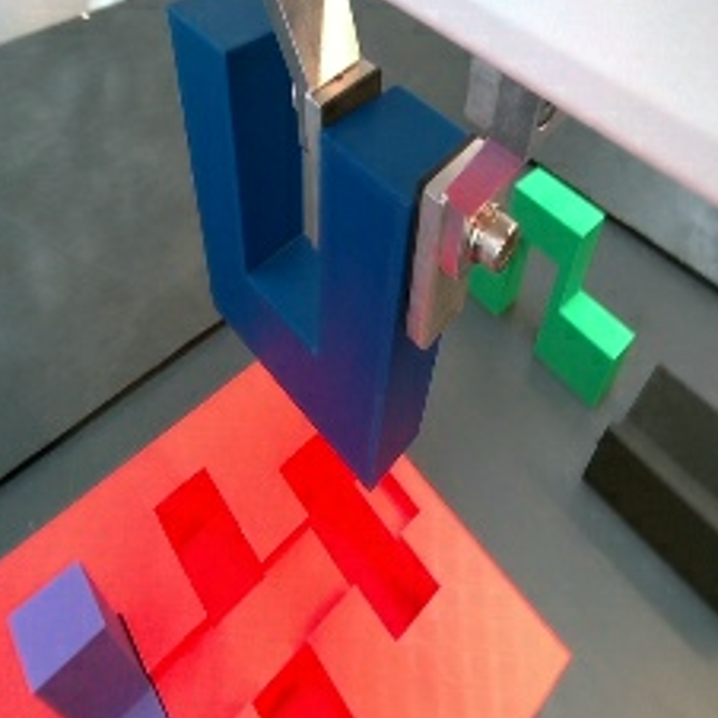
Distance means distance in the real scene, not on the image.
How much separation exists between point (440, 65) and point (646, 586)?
0.44 metres

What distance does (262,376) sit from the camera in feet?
1.12

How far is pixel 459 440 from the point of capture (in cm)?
38.4

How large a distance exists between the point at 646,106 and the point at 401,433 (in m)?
0.13

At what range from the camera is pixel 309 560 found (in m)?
0.28

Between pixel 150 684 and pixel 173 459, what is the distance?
97 millimetres

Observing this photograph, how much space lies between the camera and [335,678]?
245 mm

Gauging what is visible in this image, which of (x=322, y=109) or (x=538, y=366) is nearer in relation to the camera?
(x=322, y=109)

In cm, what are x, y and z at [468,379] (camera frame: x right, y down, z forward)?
(9.1, 1.3, 41.4)

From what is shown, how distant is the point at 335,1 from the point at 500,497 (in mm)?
294

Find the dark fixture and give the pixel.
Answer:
[694, 484]

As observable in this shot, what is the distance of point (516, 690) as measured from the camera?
24.3 centimetres

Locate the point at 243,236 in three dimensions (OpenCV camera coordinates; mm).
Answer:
(-42, -34, 182)

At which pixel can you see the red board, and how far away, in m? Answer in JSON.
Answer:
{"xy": [465, 643], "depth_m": 0.254}

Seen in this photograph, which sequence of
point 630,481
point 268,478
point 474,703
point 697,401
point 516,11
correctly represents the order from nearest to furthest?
point 516,11, point 474,703, point 268,478, point 630,481, point 697,401

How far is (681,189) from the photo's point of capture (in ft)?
1.61

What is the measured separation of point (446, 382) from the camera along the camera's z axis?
1.351ft

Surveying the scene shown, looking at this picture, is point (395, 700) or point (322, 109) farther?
point (395, 700)

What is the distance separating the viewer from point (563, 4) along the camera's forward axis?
7.0 cm
